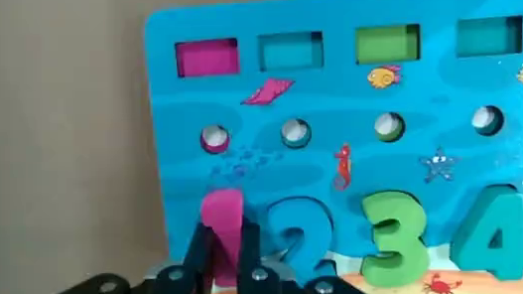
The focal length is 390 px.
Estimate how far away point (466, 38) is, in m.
0.160
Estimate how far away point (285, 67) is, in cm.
16.5
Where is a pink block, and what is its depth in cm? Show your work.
Location: (222, 206)
Edge pixels: (221, 190), (221, 285)
Apparent size = 285 - 190 = 95 px
True size ≈ 3.9 cm
Distance from the camera = focal length × true size / apparent size = 390 × 3.9 / 95 = 16.0 cm
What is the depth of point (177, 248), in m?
0.175
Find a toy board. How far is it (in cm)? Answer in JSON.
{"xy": [385, 124], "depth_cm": 16.7}
